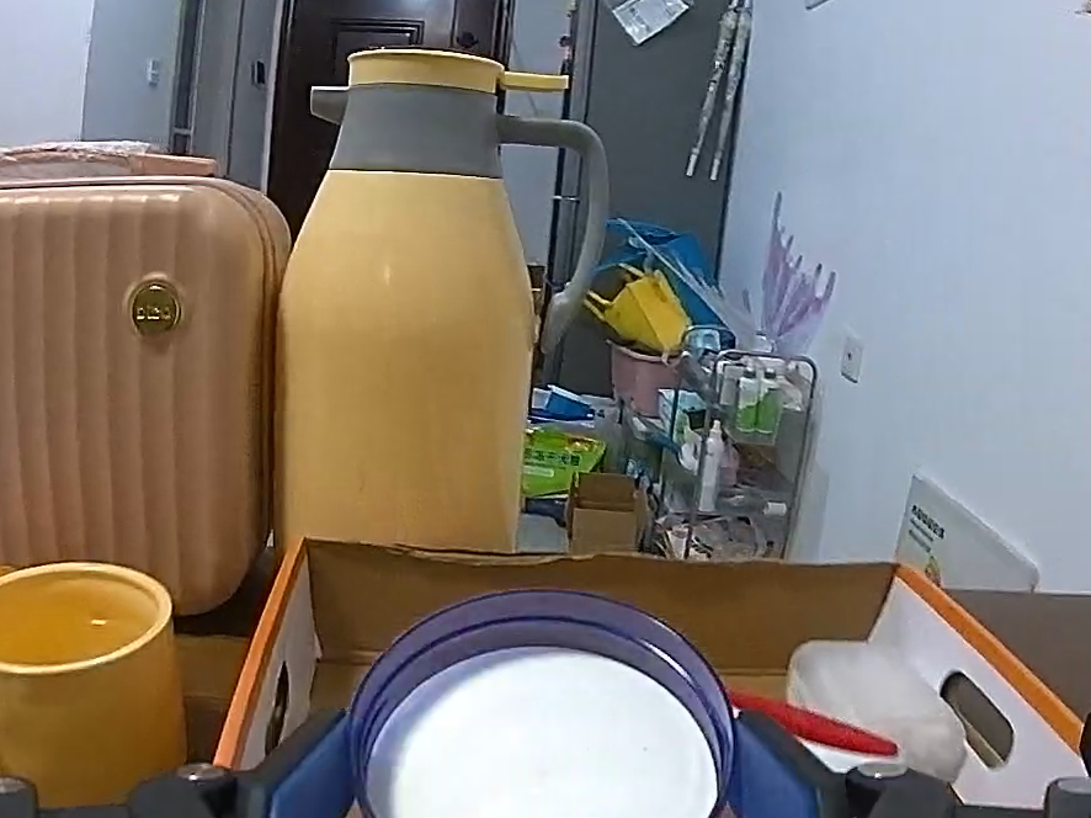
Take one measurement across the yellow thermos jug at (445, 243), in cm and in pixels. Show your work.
Real size ≈ 25.2 cm
Edge pixels: (396, 546), (476, 55)
Size in pixels = sqrt((476 - 396)^2 + (546 - 55)^2) = 497 px
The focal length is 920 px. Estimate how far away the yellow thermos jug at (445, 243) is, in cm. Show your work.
Distance = focal length * real size / size in pixels = 920 * 25.2 / 497 = 46.6 cm
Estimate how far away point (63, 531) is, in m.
0.444
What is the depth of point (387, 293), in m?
0.430
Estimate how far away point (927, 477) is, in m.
1.507
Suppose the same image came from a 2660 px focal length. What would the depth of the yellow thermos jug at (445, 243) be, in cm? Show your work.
Distance = focal length * real size / size in pixels = 2660 * 25.2 / 497 = 134.9 cm
